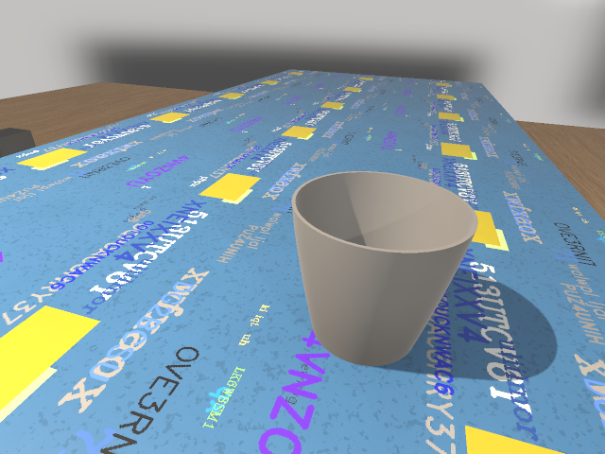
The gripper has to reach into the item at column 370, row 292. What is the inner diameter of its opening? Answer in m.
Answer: 0.07 m.
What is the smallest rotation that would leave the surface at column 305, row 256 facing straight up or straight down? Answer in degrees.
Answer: 81°.
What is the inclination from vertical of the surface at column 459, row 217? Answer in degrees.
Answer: 6°.
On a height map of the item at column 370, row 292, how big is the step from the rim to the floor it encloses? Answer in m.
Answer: 0.06 m.
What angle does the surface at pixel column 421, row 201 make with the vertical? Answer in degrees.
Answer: 7°.
